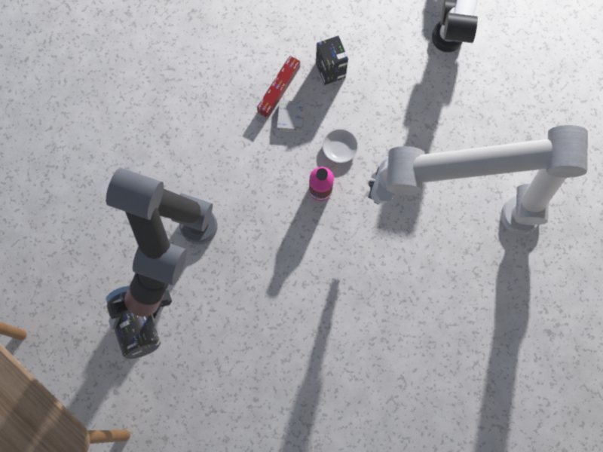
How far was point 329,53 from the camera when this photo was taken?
222.3cm

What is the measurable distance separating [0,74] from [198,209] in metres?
0.780

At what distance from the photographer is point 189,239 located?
2.195 m

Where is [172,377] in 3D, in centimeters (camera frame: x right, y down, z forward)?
(-33.4, 39.2, 214.3)

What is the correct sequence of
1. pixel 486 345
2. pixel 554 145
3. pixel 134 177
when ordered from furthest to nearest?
pixel 486 345
pixel 554 145
pixel 134 177

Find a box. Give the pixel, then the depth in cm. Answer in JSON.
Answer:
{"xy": [332, 59], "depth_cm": 221.8}

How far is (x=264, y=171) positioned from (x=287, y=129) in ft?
0.431

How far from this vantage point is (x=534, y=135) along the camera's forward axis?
2.305m

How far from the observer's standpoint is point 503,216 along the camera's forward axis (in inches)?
87.60

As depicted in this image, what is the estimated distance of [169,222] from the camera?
7.350 ft

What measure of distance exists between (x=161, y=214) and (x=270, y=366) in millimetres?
620

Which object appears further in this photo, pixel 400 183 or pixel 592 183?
pixel 592 183

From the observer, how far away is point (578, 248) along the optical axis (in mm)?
2230

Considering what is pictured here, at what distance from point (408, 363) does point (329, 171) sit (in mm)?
540

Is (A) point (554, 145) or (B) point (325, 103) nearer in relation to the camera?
(A) point (554, 145)

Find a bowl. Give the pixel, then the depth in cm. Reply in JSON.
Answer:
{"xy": [340, 145], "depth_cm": 229.0}

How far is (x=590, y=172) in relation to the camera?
228.1 cm

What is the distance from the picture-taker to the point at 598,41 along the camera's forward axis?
7.785 feet

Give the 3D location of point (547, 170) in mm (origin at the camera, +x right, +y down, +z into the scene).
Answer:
(514, -116, 1734)
